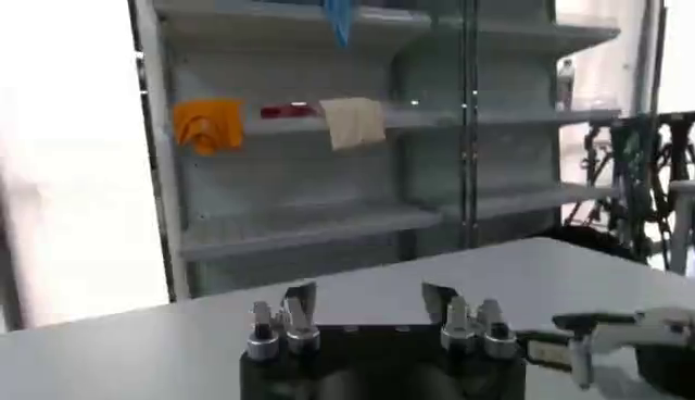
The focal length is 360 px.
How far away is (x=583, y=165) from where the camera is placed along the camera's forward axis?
6.897 ft

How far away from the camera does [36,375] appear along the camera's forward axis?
38.9 cm

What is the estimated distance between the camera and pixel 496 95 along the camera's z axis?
174.7cm

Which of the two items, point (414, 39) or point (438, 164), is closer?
point (414, 39)

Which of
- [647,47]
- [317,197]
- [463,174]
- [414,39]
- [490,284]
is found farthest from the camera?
[647,47]

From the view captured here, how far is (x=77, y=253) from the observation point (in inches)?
58.89

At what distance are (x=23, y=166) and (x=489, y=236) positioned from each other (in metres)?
2.08

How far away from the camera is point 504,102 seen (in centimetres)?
176.6

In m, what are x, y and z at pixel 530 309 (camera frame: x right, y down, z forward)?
(0.244, 0.140, 0.477)

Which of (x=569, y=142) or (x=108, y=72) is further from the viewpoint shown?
(x=569, y=142)

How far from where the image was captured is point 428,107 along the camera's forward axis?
61.48 inches

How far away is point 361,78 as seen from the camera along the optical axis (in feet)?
5.14

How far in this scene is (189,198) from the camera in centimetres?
138.4

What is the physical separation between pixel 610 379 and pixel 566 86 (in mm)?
2058

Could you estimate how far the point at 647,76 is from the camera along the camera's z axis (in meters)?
2.18

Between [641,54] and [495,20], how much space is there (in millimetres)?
1456

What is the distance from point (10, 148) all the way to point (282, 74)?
42.94 inches

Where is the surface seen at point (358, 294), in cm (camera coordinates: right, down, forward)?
(1.6, 13.8, 55.3)

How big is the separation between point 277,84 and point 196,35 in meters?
0.34

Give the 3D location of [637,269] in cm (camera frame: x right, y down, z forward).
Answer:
(48.3, 10.8, 59.3)

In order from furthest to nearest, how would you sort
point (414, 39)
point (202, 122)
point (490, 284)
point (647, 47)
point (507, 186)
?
point (647, 47)
point (507, 186)
point (414, 39)
point (202, 122)
point (490, 284)

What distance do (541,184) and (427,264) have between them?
1.58 meters

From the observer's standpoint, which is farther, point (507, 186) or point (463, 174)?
point (507, 186)
